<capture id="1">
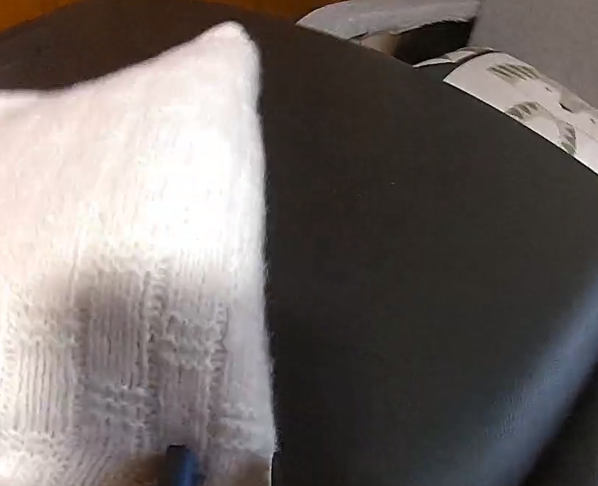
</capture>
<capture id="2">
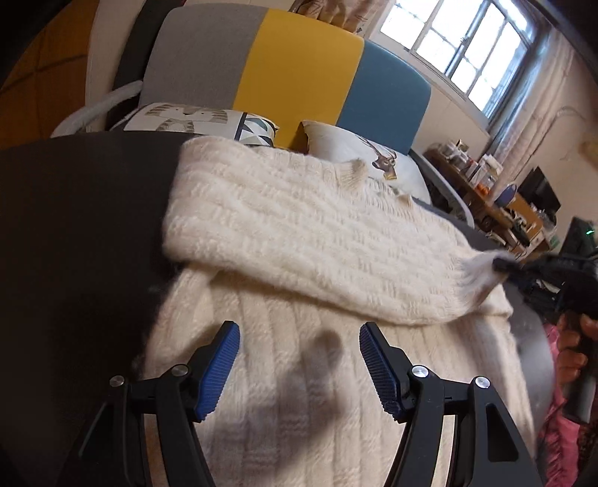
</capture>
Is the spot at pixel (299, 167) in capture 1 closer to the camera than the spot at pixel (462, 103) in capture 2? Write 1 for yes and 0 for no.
1
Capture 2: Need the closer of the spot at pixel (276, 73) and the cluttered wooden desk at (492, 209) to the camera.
the spot at pixel (276, 73)
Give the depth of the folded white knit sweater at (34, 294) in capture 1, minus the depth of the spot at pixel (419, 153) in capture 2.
-28.0 inches
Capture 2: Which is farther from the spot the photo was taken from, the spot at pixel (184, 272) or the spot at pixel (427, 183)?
the spot at pixel (427, 183)
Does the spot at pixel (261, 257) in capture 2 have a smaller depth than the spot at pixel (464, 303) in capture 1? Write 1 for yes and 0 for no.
1
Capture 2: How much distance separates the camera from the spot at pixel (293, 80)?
approx. 23.4 inches
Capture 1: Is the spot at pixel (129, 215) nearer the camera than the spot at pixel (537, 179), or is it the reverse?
the spot at pixel (129, 215)
